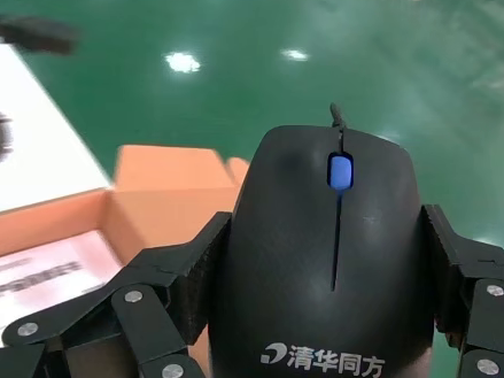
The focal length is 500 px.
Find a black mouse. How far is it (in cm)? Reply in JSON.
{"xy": [324, 301], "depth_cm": 12.1}
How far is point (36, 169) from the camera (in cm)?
50.8
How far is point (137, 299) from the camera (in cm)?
10.8
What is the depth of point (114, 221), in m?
0.440
